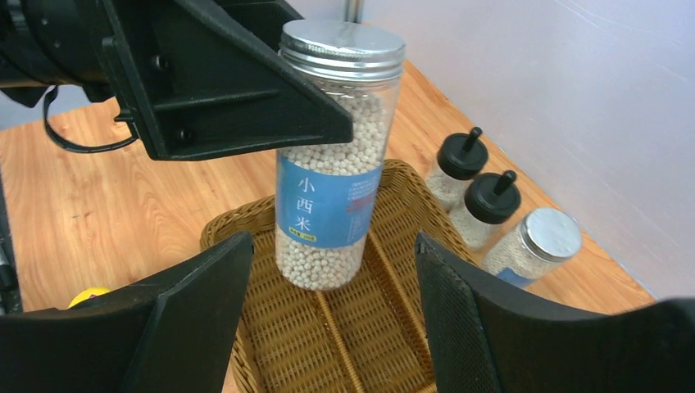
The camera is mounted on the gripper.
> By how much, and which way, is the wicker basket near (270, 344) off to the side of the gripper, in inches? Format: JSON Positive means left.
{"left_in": 3.1}
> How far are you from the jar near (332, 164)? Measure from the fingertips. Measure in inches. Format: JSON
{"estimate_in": 1.6}
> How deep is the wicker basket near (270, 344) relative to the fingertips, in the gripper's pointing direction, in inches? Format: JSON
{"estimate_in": 1.9}
